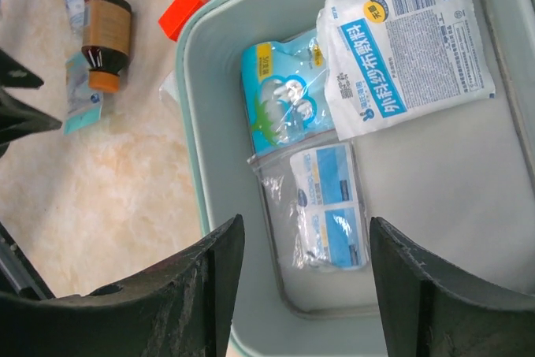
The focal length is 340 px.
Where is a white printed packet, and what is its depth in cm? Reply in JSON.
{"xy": [399, 39], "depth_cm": 23.6}
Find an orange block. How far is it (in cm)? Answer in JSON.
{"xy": [188, 1], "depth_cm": 32.9}
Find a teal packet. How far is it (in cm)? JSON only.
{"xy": [84, 98], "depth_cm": 40.1}
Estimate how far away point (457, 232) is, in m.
0.249
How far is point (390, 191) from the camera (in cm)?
26.8
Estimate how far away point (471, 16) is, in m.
0.227
